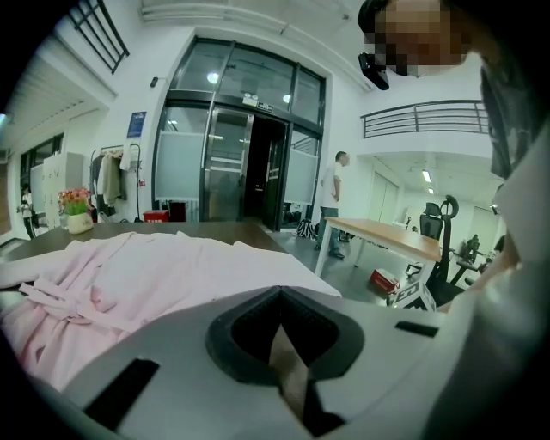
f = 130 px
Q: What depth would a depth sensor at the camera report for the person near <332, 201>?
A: approximately 1.98 m
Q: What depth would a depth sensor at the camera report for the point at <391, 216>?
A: approximately 5.26 m
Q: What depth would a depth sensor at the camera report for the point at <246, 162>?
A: approximately 2.36 m
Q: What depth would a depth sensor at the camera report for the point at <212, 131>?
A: approximately 1.97 m
